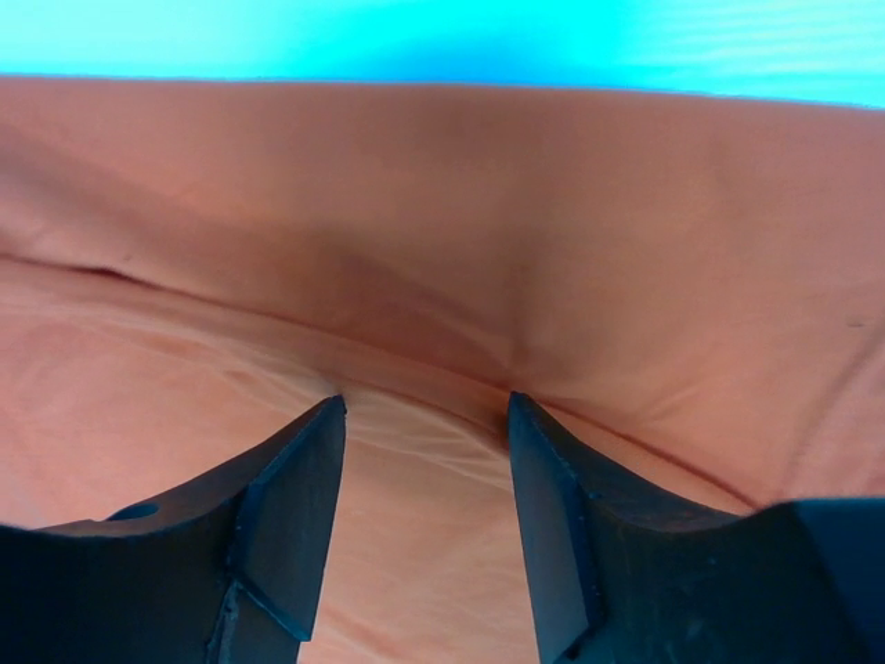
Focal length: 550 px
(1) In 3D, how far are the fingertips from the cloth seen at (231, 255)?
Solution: About 7.5 cm.
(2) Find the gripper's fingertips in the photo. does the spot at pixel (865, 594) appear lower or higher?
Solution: Lower.
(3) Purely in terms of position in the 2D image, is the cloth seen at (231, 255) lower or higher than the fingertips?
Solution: Higher.
